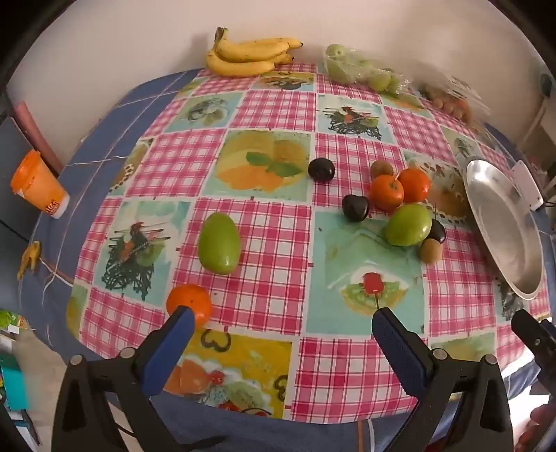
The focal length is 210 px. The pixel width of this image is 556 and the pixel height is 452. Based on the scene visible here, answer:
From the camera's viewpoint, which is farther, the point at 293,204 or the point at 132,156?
the point at 132,156

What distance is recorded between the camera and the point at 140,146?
0.269m

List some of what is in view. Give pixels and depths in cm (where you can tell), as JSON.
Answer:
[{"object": "orange cup", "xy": [36, 186]}, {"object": "green apple", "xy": [408, 224], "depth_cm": 16.8}, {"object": "lone orange", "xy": [189, 304]}, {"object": "green mango", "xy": [219, 243], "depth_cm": 16.2}]

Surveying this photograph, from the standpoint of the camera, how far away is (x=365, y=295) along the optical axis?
17.3cm

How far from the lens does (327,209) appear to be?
0.688 ft

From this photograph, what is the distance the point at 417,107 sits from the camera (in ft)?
0.995

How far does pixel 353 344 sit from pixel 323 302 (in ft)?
0.146

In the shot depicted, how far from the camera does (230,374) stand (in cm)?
14.7

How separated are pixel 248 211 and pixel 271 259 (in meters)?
0.056

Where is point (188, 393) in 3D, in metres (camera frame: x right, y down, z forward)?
(-0.080, 0.128, 0.138)

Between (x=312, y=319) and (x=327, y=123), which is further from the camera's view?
(x=327, y=123)

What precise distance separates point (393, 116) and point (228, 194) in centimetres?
31.1

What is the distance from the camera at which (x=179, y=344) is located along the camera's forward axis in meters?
0.083

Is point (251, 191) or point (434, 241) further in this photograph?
point (251, 191)

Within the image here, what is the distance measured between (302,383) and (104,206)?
326mm

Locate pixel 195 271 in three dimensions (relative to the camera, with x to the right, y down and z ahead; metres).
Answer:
(-0.079, 0.024, 0.186)

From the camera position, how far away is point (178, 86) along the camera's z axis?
364mm

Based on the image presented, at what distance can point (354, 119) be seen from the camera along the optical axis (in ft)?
0.909
